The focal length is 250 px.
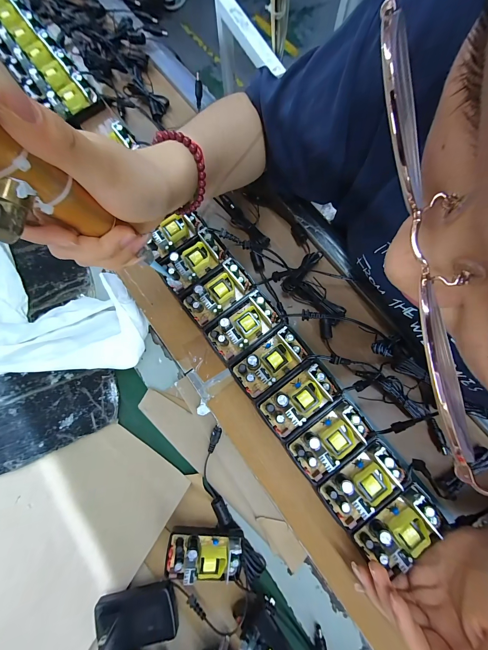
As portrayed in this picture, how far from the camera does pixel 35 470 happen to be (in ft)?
1.022

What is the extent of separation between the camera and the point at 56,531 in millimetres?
296

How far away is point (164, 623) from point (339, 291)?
42.4cm

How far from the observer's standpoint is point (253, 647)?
0.245 m

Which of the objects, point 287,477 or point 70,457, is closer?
point 287,477

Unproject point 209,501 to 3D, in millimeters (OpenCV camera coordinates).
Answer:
(-41, 211, 299)

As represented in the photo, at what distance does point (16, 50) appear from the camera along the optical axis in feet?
1.162

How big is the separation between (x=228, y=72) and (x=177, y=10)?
5.236 feet

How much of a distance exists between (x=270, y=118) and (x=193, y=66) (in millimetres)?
1671

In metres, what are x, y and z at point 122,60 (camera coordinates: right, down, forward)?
(-0.198, -0.430, 0.406)

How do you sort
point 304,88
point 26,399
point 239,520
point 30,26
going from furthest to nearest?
point 30,26 > point 26,399 > point 239,520 > point 304,88

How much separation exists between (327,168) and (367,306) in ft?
0.576

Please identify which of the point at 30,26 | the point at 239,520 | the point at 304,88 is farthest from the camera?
the point at 30,26

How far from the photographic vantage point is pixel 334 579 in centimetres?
23.6

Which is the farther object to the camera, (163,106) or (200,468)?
(163,106)

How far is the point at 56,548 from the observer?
29.1cm

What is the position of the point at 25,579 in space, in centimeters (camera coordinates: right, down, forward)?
(-25.1, 29.2, 28.6)

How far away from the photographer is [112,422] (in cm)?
32.2

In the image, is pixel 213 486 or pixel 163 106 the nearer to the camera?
pixel 213 486

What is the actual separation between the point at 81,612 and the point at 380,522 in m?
0.337

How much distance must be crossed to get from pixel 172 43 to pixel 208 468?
2014 mm

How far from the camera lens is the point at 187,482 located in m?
0.300

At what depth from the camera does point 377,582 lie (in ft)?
0.639
